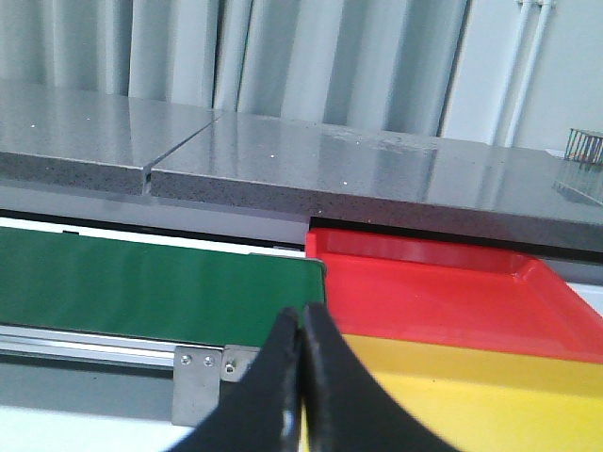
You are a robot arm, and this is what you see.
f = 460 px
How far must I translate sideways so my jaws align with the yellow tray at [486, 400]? right by 15.8 cm
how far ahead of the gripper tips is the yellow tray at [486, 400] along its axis roughly 22.6 cm
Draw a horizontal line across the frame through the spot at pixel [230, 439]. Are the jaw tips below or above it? above
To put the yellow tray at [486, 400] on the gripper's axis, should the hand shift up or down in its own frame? down
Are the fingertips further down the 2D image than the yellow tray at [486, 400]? no
